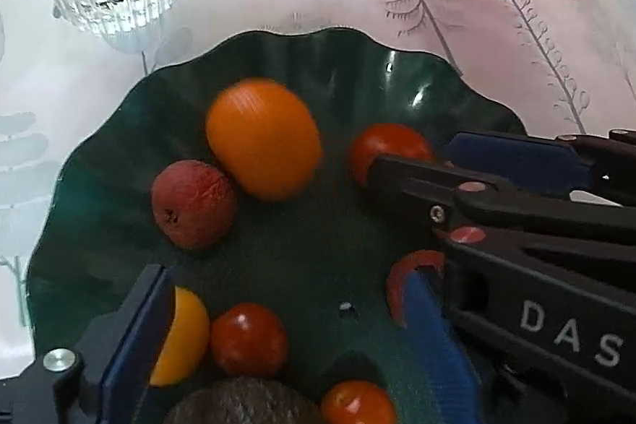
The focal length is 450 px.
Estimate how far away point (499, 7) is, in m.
0.27
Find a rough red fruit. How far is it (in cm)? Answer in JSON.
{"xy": [193, 204], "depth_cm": 15.5}
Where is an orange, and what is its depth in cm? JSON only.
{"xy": [265, 139], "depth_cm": 15.7}
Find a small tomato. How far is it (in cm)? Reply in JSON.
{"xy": [248, 339], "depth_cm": 14.3}
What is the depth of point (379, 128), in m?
0.18
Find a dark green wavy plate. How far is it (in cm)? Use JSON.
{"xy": [431, 77], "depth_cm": 20.2}
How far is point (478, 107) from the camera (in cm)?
20.1
